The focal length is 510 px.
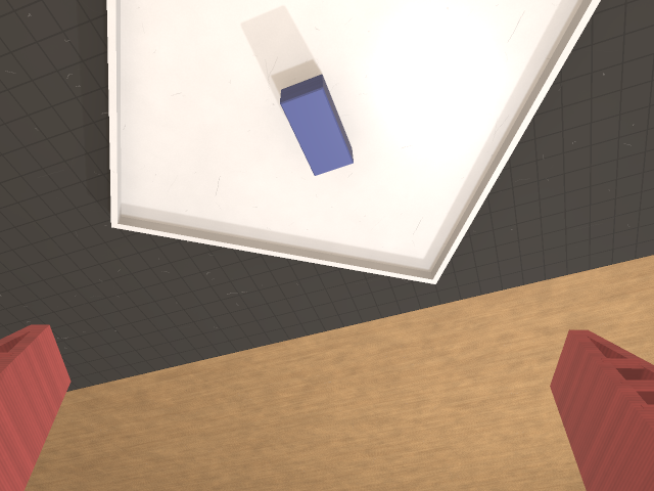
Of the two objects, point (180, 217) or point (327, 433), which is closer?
point (180, 217)

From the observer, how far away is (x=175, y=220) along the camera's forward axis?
0.353m

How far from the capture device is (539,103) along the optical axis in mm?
292

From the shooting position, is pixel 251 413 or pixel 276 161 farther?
pixel 251 413

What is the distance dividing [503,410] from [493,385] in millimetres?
190

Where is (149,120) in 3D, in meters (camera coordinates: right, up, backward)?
(-0.105, 0.074, -0.302)

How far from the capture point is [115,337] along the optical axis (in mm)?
440

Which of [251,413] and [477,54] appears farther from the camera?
[251,413]

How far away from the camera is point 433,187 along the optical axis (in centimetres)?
33.9

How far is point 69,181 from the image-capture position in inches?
13.11

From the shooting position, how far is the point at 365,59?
0.921 ft

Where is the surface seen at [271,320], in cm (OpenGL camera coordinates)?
(-4.7, -6.4, -43.1)

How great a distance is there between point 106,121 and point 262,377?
1529 millimetres

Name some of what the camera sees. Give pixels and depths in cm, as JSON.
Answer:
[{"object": "block", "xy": [317, 125], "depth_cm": 28.6}, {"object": "tray", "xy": [389, 92], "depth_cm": 29.4}]

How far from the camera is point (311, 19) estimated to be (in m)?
0.266

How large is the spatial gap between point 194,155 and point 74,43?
0.287 feet

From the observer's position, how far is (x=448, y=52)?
0.279 metres

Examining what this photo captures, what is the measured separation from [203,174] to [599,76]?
0.245 m
